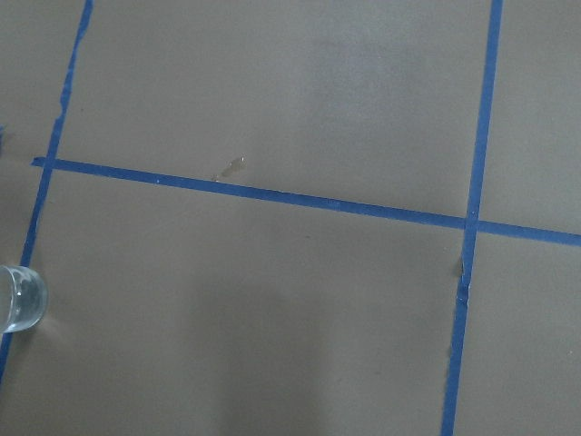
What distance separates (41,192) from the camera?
16.08 inches

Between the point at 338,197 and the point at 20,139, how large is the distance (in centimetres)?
32.1

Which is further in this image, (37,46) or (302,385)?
(37,46)

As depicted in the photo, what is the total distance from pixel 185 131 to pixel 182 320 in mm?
177

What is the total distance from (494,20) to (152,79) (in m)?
0.33

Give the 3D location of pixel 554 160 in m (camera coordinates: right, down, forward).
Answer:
(0.232, -0.050, 0.371)

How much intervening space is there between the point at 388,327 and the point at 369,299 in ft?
0.09

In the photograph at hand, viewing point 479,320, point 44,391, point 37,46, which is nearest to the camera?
point 479,320

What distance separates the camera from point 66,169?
0.41 metres

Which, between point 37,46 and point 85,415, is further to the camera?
point 37,46

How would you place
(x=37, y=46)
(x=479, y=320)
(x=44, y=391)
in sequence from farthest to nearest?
1. (x=37, y=46)
2. (x=44, y=391)
3. (x=479, y=320)

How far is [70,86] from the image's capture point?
0.42 meters

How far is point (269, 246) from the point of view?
1.255 feet

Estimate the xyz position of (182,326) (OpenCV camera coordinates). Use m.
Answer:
(-0.099, 0.099, 0.380)

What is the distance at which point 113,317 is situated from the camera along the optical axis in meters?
0.39

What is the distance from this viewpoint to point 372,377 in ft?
1.18

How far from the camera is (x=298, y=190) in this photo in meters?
0.39

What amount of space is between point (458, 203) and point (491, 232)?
0.04 meters

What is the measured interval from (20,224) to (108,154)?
0.11 metres

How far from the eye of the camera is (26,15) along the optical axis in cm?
43.5

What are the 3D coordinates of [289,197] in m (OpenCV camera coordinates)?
(-0.002, -0.018, 0.387)

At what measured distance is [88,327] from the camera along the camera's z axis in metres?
0.39
